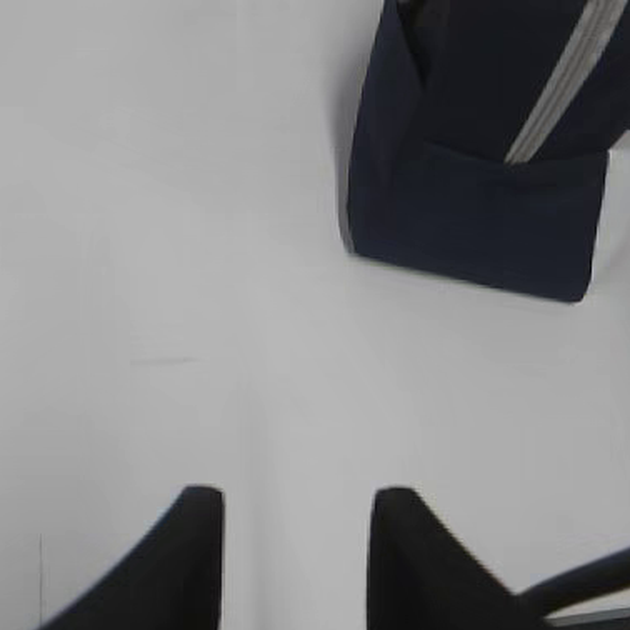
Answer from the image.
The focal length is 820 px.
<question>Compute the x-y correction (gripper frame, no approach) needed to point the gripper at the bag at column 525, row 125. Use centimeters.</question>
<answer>Move 11.0 cm right and 4.1 cm up.</answer>
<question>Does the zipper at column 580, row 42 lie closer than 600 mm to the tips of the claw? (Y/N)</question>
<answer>Y</answer>
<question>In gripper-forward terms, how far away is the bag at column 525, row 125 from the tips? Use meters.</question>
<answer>0.316 m more.</answer>
